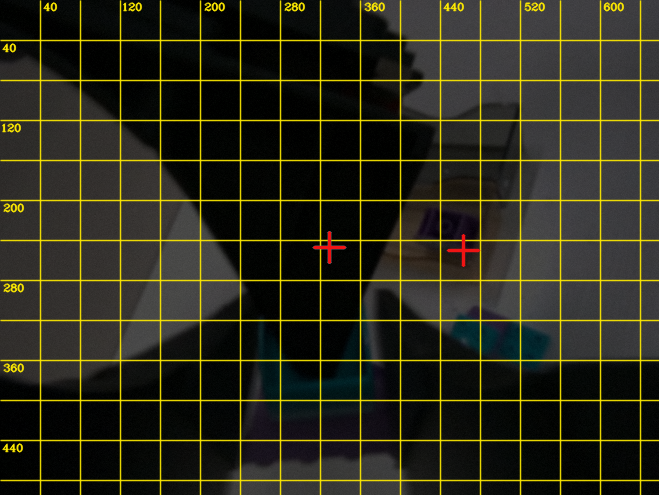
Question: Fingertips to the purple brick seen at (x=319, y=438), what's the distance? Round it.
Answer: 2 inches.

